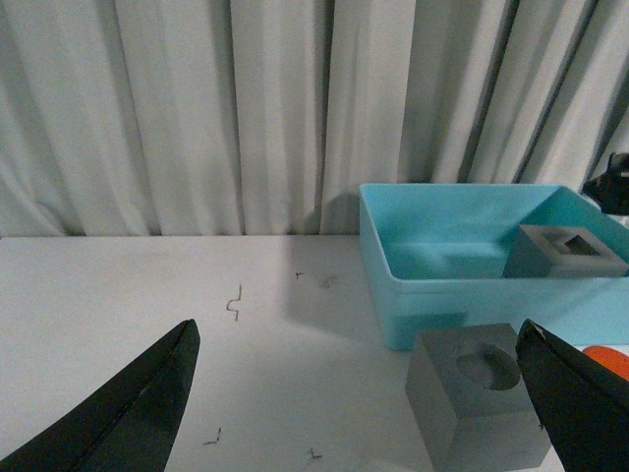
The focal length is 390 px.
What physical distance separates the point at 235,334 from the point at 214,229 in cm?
23.3

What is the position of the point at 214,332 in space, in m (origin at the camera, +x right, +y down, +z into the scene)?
(-0.116, 0.106, 0.454)

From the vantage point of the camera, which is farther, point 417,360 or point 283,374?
point 283,374

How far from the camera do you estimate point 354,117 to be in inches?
20.20

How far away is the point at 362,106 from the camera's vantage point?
1.657 ft

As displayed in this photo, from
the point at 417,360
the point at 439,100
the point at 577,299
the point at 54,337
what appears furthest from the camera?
the point at 439,100

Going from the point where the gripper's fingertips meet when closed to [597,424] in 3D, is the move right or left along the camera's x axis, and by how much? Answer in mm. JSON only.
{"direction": "right", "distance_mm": 46}

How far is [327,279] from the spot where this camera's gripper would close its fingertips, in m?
0.44

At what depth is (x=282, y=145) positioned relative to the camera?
54.5 centimetres

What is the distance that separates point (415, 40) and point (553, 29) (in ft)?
0.55

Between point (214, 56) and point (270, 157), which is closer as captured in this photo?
point (214, 56)

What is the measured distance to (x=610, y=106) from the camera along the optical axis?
1.814 ft

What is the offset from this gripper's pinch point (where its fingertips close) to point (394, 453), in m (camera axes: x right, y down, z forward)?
(0.060, 0.160, 0.231)

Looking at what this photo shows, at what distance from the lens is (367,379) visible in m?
0.40

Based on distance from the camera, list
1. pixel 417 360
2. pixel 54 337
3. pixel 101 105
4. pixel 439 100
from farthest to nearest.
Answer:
pixel 439 100
pixel 101 105
pixel 54 337
pixel 417 360

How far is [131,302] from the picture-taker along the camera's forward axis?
497 mm

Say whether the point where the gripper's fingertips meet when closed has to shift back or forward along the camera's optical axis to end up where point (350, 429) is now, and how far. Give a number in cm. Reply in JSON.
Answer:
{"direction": "forward", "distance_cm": 25.1}

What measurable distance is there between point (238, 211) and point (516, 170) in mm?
435

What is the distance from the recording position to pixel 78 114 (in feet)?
1.63

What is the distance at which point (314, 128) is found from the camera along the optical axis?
1.754 ft

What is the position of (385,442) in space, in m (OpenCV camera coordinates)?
(0.063, 0.176, 0.342)

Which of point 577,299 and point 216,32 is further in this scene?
point 216,32

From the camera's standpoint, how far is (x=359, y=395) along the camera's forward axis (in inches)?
15.08

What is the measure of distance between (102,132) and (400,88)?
396 millimetres

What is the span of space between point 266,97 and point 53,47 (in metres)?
0.25

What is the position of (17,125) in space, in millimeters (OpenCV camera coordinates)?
(-395, -154, 517)

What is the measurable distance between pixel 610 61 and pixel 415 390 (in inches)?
19.49
